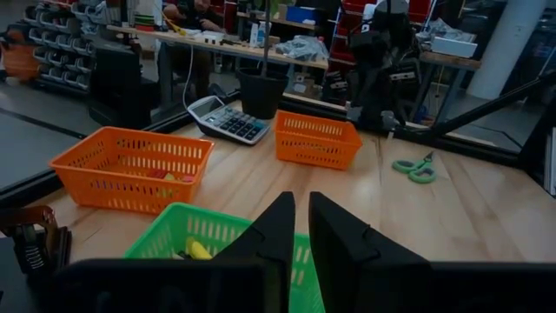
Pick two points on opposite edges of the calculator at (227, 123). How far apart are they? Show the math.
Physical size ≈ 14.8 cm
Edge pixels: (191, 104), (258, 140)
Size in the image = √((258 − 191)² + (140 − 104)²) = 76 px
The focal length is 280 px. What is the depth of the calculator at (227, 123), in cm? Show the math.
Depth = focal length × physical size / size in the image = 280 × 14.8 / 76 = 54.5 cm
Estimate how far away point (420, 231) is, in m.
0.377
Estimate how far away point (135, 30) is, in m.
2.405
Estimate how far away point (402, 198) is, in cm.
44.7
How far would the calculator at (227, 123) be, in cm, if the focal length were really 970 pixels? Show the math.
Depth = focal length × physical size / size in the image = 970 × 14.8 / 76 = 188.9 cm
